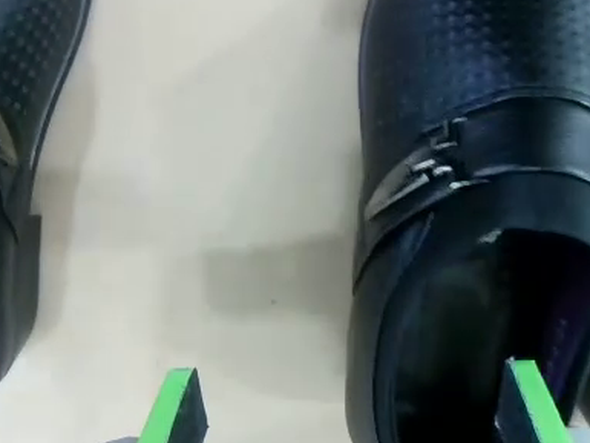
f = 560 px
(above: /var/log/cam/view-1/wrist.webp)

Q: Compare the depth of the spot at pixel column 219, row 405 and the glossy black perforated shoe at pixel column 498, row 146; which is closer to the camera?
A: glossy black perforated shoe at pixel column 498, row 146
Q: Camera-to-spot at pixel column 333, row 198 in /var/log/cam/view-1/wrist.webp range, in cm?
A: 22.4
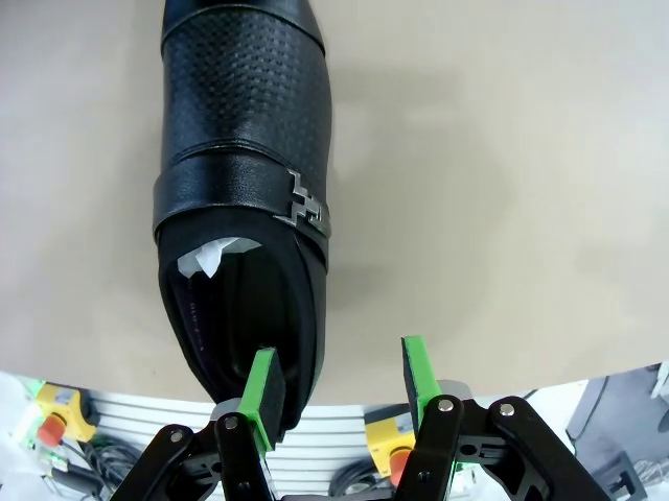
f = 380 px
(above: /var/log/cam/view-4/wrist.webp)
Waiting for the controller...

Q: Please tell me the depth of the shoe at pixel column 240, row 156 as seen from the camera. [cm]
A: 13.9
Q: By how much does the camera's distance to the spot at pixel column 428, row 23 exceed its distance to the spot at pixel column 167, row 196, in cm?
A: 5.0
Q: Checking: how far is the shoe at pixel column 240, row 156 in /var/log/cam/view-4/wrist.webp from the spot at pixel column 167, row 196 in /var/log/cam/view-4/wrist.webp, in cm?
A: 3.3
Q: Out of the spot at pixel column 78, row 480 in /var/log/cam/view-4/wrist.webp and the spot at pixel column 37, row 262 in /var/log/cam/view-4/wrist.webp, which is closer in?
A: spot at pixel column 37, row 262 in /var/log/cam/view-4/wrist.webp
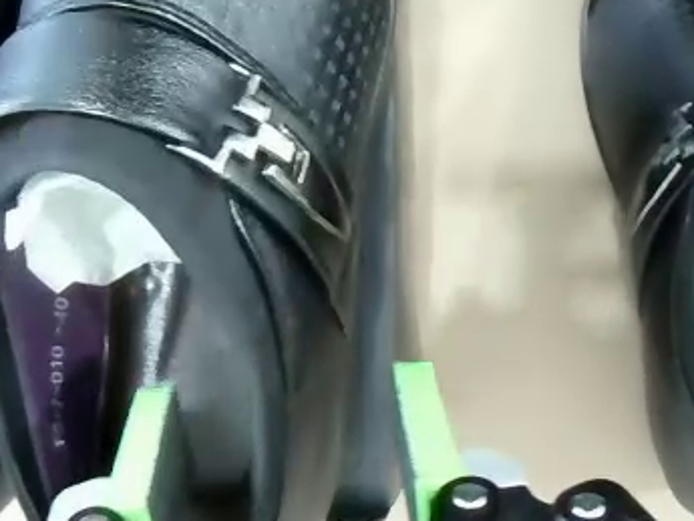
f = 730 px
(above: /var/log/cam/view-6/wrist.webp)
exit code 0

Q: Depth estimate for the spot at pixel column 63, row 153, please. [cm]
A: 11.5
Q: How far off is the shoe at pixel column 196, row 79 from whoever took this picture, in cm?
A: 12.5
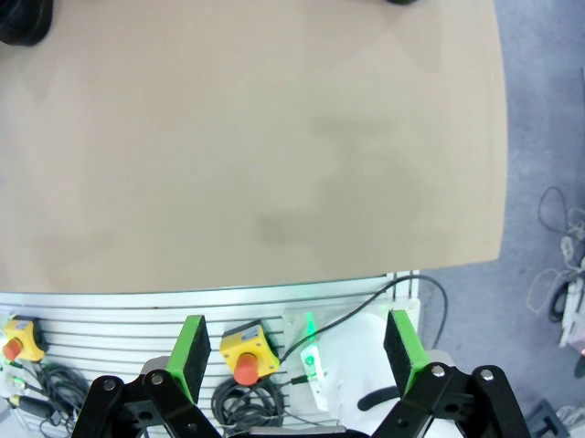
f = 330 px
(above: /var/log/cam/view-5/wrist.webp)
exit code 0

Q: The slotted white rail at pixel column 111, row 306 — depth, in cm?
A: 52.7
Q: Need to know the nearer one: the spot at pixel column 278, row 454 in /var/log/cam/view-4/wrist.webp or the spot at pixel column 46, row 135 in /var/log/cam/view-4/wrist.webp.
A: spot at pixel column 46, row 135 in /var/log/cam/view-4/wrist.webp
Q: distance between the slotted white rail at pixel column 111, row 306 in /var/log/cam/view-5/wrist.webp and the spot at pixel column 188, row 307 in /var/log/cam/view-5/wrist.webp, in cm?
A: 15.1
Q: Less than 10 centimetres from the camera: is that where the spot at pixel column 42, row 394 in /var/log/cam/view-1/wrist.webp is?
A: No.
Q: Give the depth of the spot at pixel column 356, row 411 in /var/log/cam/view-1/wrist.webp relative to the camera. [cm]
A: 17.9
